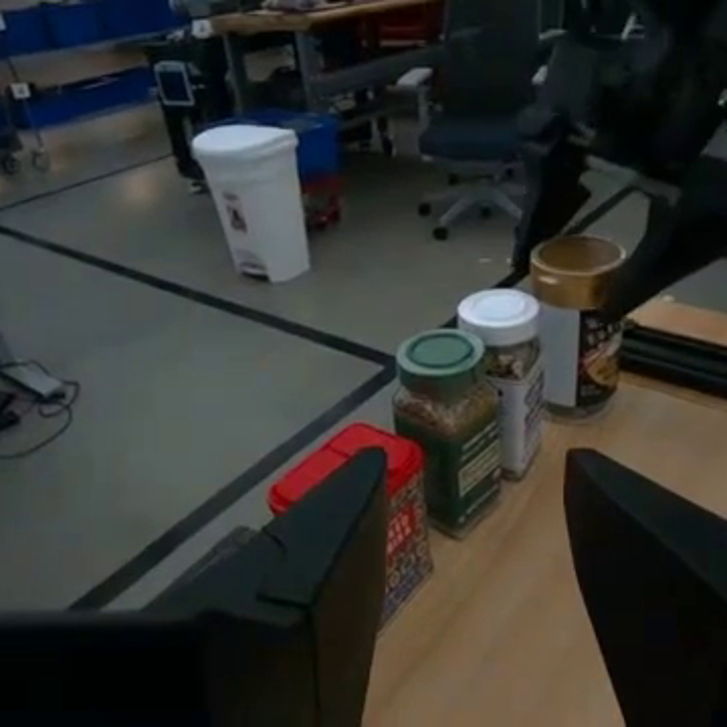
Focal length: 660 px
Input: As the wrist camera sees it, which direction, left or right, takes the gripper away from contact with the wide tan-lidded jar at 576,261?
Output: left
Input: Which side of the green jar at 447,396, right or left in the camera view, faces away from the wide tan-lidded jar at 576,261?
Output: left
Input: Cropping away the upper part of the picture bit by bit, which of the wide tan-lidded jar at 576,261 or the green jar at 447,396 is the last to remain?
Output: the green jar
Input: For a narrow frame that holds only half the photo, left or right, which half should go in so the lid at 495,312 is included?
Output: right
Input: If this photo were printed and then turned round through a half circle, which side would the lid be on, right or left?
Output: left
